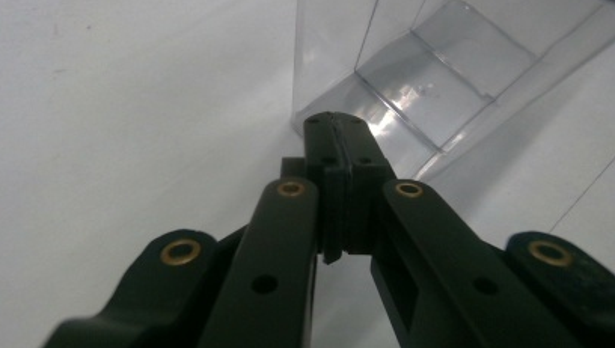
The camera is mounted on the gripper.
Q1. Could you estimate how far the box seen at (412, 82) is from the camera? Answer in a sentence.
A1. In camera coordinates, the box seen at (412, 82) has a depth of 15.5 cm.

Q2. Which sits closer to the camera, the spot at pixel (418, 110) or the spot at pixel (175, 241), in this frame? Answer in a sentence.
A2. When the spot at pixel (418, 110) and the spot at pixel (175, 241) are compared by distance to the camera, the closer is the spot at pixel (175, 241).

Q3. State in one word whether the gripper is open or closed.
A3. Closed

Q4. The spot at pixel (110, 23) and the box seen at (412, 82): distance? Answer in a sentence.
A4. Going straight from the spot at pixel (110, 23) to the box seen at (412, 82) covers 14.5 cm.

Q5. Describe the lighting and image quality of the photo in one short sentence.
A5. The photo is dim and slightly hazy, with a few bright reflections on the shiny plastic.

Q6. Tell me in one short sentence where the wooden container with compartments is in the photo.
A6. The container with compartments is at the upper right, but it is clear plastic rather than wood.

